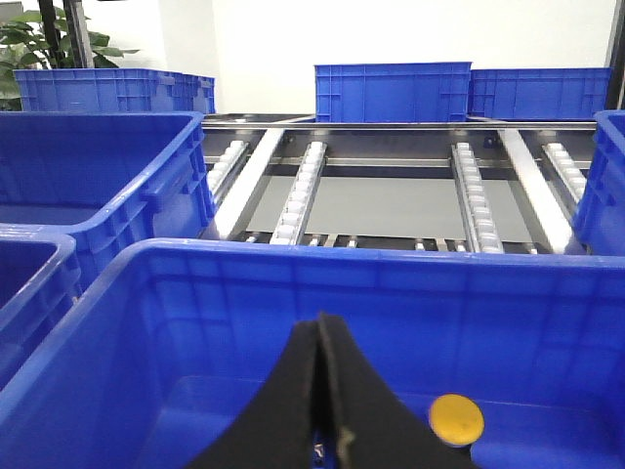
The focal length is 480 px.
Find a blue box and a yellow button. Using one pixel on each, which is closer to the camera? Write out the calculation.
Blue box: pixel (40, 271), depth ≈ 38.7 cm
Yellow button: pixel (456, 419), depth ≈ 35.1 cm
Depths: 35.1 < 38.7
Answer: yellow button
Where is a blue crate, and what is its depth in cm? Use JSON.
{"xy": [518, 93], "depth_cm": 164.0}
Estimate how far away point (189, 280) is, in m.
0.425
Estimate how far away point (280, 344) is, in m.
0.450
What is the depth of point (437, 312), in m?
0.400
